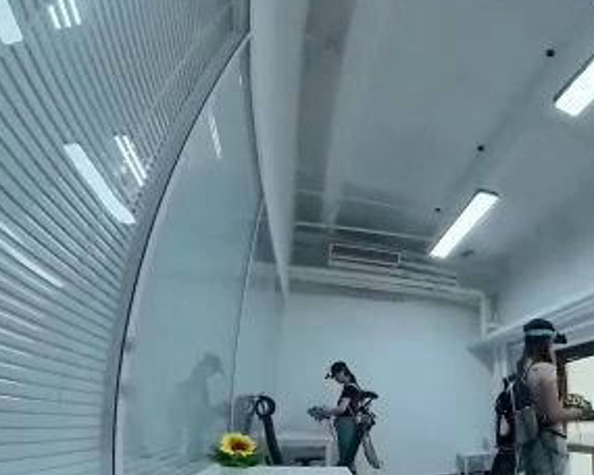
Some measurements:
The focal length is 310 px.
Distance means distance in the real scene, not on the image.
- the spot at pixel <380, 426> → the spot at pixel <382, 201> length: 2.872 m
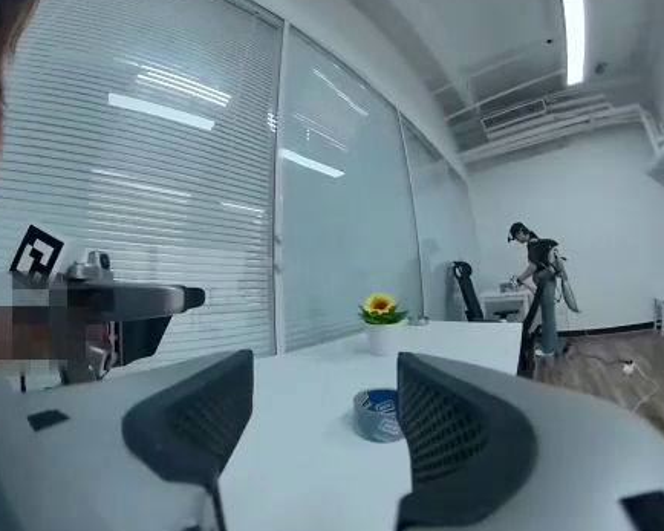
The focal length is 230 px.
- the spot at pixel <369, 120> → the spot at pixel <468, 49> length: 2.014 m
